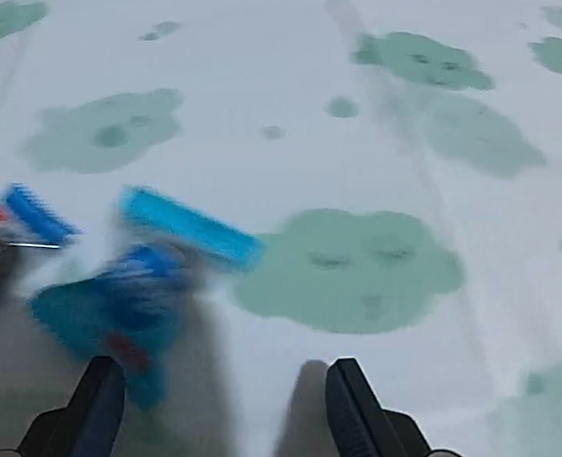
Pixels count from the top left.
does the surface at x=345, y=95 sit closer to the lens than the surface at x=104, y=402 does
A. No
B. Yes
A

Which one is closer to the lens, the surface at x=99, y=374 or the surface at x=246, y=323, in this image?
A. the surface at x=99, y=374
B. the surface at x=246, y=323
A

camera to the surface at x=161, y=303 distance pls
A. 5 inches
B. 8 inches
A

Let me know the depth of the surface at x=468, y=131.
A. 5 inches
B. 7 inches
B

Could you estimate how far the surface at x=494, y=273 is from the camera?
A. 6 inches
B. 9 inches
C. 14 inches
D. 21 inches
A

